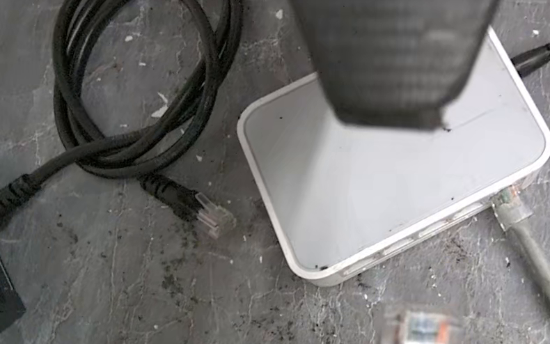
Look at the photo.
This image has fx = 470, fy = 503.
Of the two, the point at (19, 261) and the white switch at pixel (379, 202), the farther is the point at (19, 261).
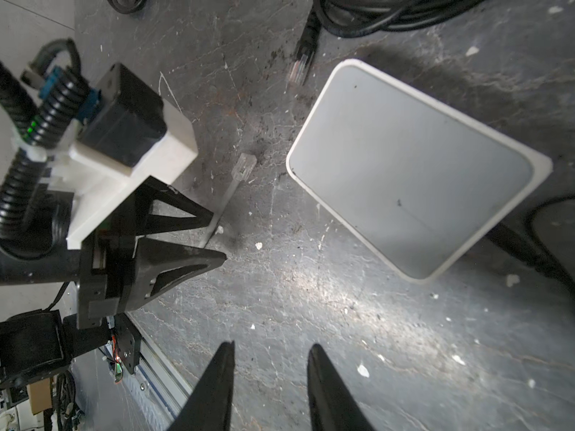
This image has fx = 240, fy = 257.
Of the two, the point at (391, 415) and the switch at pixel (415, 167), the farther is the point at (391, 415).
